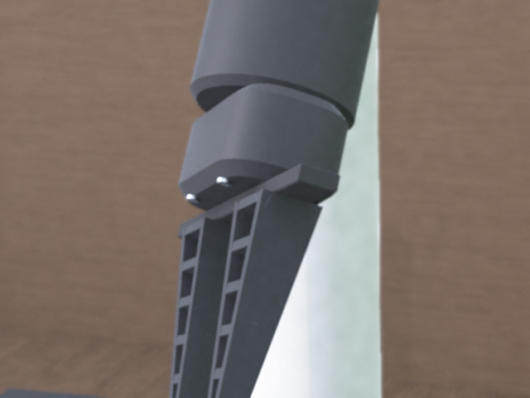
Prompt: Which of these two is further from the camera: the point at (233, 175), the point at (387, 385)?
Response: The point at (387, 385).

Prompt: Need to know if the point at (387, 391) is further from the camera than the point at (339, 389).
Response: Yes.

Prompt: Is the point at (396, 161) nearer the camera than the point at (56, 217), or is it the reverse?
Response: The point at (396, 161).

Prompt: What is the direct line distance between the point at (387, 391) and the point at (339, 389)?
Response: 3.40 m.

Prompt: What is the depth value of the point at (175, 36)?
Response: 4.34 m.

